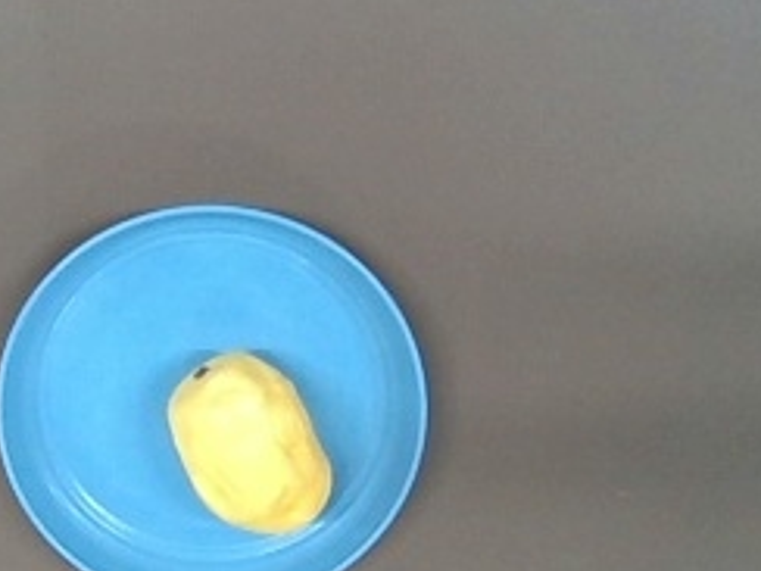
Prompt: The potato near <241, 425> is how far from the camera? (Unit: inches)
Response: Looks like 20.8 inches.

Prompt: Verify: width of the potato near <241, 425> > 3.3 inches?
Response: no

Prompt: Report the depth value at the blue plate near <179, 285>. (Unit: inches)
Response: 21.8 inches from the camera.

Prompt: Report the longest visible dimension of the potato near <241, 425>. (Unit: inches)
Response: Estimated 3.4 inches.

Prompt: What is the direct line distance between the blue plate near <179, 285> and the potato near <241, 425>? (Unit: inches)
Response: Around 2.8 inches.

